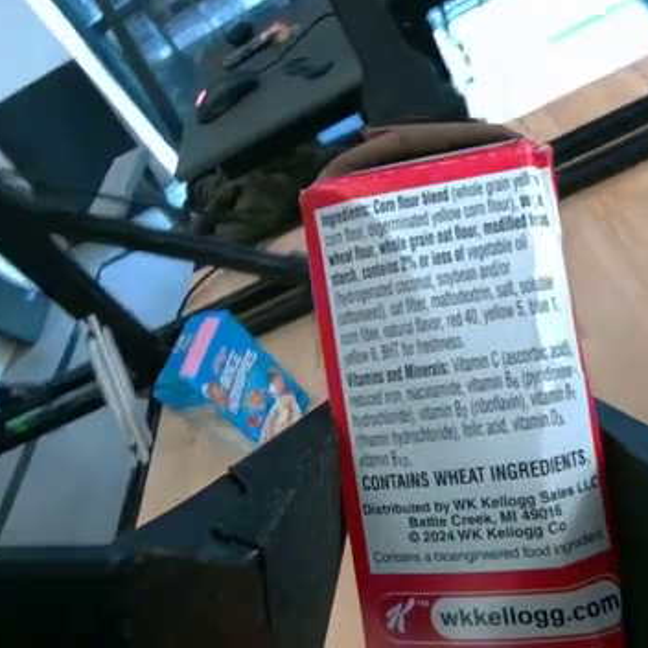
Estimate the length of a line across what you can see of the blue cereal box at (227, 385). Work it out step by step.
True size: about 7.9 cm
Edges: (192, 422), (264, 349)
Size in pixels = sqrt((264 - 192)^2 + (422 - 349)^2) = 103 px
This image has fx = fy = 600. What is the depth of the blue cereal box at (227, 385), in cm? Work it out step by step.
Depth = focal length * true size / size in pixels = 600 * 7.9 / 103 = 46.0 cm
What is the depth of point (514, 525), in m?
0.082
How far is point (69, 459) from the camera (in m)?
2.152
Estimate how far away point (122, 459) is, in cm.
59.4
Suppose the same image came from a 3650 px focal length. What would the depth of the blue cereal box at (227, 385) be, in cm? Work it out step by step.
Depth = focal length * true size / size in pixels = 3650 * 7.9 / 103 = 280.0 cm
